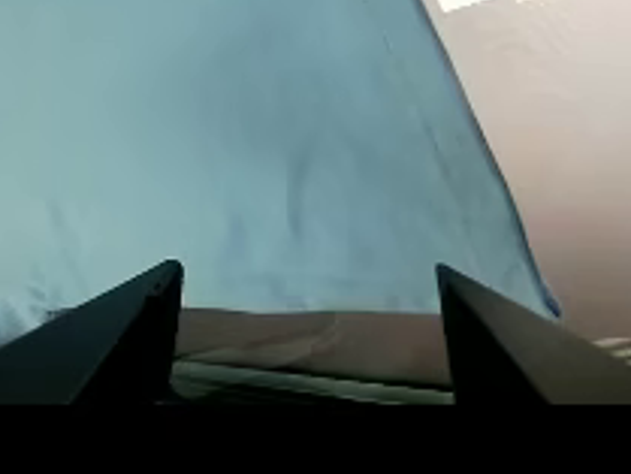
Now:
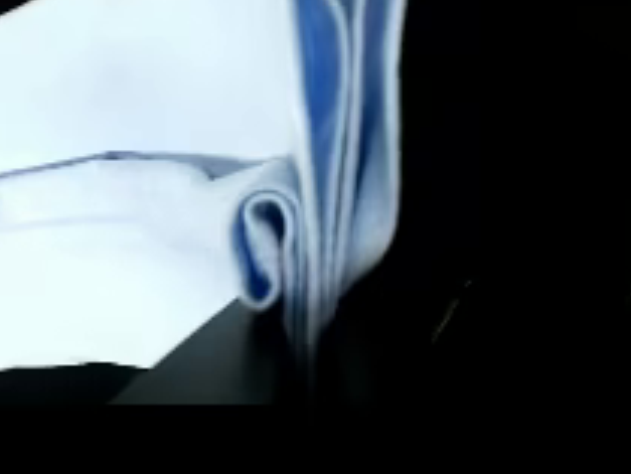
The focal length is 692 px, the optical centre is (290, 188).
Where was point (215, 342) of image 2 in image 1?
on the gripper
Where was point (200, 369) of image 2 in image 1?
on the gripper
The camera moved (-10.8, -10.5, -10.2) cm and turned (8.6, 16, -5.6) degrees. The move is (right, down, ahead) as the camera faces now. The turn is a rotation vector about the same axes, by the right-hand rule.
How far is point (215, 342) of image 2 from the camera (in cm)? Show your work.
Match in image 1: it moves with the camera, so can't triangulate
Depth ≈ 12.2 cm
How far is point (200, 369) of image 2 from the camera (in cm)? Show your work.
Match in image 1: it moves with the camera, so can't triangulate
Depth ≈ 11.3 cm
